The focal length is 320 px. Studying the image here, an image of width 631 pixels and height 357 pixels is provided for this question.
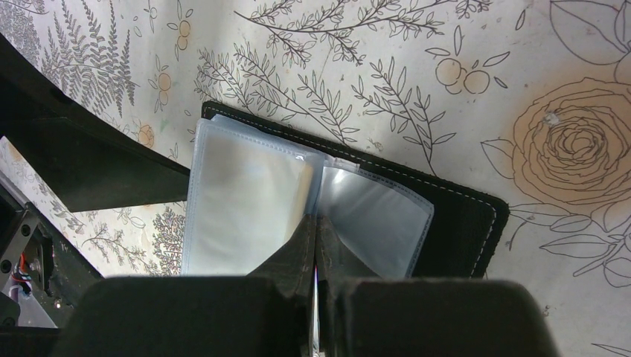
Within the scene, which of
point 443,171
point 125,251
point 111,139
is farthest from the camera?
point 125,251

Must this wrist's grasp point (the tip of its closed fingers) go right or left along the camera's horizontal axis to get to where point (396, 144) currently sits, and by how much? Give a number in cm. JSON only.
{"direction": "right", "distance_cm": 3.2}

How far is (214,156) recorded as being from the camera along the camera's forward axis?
0.164 m

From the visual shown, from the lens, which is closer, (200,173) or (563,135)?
(563,135)

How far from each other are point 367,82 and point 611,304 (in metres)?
0.114

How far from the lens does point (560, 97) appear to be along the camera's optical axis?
100mm

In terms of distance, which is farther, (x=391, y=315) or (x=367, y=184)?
(x=367, y=184)

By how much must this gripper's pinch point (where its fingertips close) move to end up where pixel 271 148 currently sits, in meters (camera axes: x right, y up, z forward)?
(-0.021, 0.034, 0.001)

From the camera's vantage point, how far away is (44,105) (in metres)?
0.135

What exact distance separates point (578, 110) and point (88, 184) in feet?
0.693

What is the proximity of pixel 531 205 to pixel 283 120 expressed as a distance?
0.110 m

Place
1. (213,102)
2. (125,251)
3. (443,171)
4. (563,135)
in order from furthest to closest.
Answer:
(125,251) → (213,102) → (443,171) → (563,135)

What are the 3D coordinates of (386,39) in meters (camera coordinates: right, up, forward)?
(0.027, 0.056, 0.126)

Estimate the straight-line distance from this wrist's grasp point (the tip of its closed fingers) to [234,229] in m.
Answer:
0.047

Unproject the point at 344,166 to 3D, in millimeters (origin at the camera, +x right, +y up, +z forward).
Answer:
(11, 7, 142)

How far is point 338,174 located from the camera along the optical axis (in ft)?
0.462

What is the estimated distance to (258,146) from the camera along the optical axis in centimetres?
15.4

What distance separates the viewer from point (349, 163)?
0.464 ft

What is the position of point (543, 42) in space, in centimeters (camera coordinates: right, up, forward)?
(7.1, 4.4, 10.0)

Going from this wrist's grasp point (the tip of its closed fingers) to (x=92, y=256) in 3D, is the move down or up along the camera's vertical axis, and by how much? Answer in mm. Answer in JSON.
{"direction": "down", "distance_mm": 53}

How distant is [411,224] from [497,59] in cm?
6.6

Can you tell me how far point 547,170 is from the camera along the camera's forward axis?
105mm

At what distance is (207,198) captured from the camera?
0.559 feet

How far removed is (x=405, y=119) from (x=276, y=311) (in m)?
0.104

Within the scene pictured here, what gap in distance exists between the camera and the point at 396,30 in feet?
0.405

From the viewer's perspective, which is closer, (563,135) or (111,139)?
(563,135)
